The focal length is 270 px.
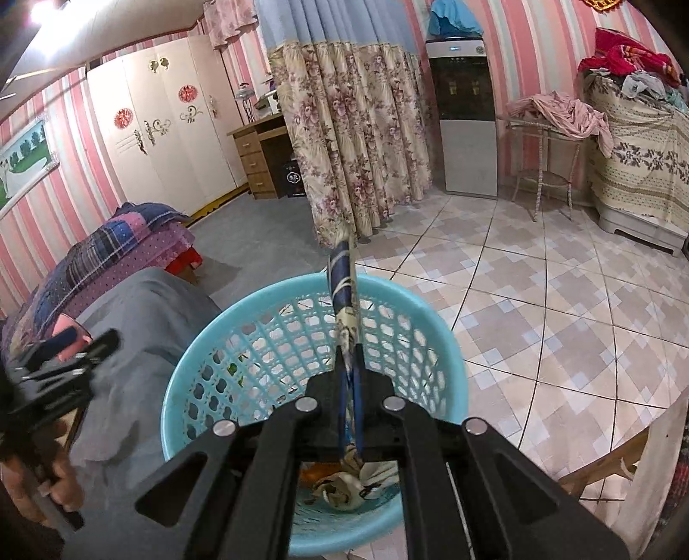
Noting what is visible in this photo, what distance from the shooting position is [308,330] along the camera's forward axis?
0.302 m

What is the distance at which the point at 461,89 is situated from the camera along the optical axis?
3.621 ft

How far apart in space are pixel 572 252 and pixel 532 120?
64.1 centimetres

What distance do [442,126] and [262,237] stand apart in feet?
4.347

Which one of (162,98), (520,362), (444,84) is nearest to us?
(520,362)

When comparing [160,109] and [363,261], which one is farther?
[160,109]

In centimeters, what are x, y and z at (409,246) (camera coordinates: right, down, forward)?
(29.3, -16.7, 118.3)

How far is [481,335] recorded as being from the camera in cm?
72.5

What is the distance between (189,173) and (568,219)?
3.203 m

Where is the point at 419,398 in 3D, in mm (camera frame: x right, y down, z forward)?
(76, 120, 248)

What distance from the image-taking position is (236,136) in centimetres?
200.0

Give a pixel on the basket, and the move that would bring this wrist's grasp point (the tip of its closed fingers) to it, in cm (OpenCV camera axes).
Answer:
(207, 345), offset (-14.0, 2.6, 10.8)

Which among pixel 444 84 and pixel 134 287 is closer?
pixel 134 287

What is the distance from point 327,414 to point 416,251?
44.20 inches

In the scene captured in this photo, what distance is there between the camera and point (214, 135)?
2315 mm

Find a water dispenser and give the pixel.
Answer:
(465, 116)

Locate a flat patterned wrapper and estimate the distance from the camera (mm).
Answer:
[342,284], 130 mm

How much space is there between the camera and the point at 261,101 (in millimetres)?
2002

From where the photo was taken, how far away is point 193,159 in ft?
7.273

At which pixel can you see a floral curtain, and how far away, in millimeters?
(353, 129), 973 millimeters

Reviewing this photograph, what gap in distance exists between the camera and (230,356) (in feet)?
0.850
